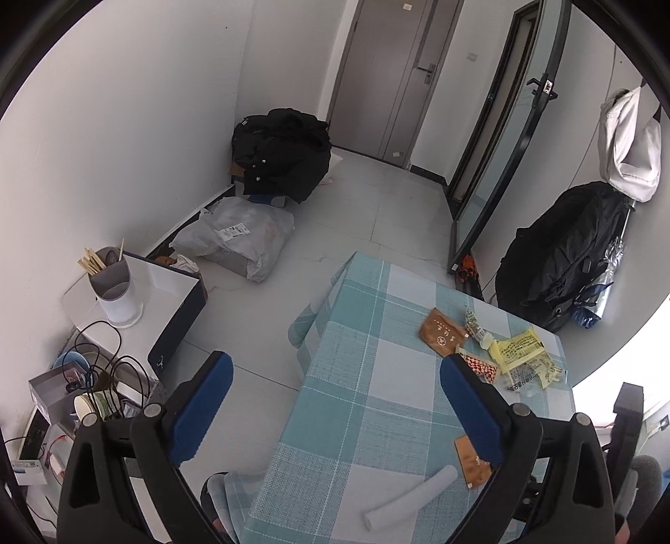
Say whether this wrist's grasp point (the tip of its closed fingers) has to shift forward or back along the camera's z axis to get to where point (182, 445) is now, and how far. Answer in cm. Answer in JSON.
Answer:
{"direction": "back", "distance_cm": 7.3}

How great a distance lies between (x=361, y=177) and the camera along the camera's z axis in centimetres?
176.7

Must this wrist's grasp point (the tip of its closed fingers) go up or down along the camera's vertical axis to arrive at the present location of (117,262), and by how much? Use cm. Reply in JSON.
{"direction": "up", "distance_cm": 9.0}

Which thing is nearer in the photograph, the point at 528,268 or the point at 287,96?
the point at 528,268

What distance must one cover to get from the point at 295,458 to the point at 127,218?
80.7 cm

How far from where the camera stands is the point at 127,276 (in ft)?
1.514

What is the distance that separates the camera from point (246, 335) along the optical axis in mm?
720

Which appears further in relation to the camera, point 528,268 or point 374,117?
point 374,117

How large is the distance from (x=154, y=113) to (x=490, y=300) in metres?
1.362

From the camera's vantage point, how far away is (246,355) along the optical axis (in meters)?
0.678

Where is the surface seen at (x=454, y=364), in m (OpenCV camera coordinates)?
(0.050, 0.033, 0.095)

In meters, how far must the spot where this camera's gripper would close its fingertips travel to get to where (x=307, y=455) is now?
0.122

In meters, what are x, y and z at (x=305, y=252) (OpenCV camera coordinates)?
(-0.117, -0.133, 1.034)

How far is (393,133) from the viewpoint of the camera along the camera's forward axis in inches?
80.51

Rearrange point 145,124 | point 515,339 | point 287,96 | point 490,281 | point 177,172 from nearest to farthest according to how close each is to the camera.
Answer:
point 515,339
point 145,124
point 177,172
point 490,281
point 287,96

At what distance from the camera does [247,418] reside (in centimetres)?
55.9

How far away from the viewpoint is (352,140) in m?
2.192

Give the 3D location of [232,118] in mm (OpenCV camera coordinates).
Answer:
(-438, -723, 882)

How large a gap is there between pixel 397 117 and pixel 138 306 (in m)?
2.373

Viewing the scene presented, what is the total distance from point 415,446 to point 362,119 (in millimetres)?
2494

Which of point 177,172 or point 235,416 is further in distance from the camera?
point 177,172

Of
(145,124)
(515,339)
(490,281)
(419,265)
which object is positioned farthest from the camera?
(419,265)

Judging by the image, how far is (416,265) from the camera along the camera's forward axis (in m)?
1.152

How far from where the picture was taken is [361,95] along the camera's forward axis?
1863 mm

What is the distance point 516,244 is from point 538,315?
27.0 cm

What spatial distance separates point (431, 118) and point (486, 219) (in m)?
1.567

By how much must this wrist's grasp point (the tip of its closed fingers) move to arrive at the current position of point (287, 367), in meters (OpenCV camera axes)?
(-0.128, 0.193, 0.552)
